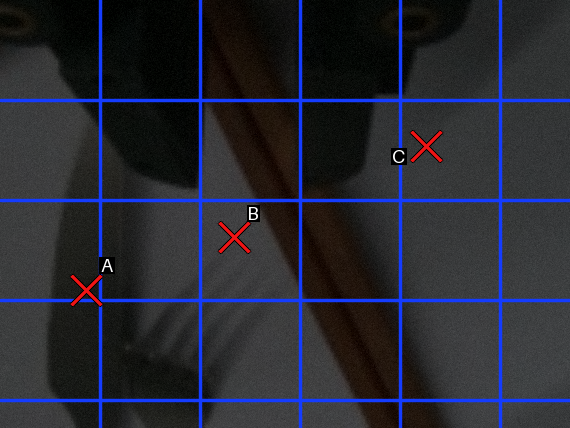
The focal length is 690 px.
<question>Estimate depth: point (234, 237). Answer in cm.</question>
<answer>15.8 cm.</answer>
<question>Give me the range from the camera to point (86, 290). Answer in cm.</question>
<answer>17.0 cm.</answer>
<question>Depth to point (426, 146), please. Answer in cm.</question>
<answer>13.6 cm.</answer>
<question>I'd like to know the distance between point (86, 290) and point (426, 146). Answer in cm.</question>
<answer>9.0 cm.</answer>
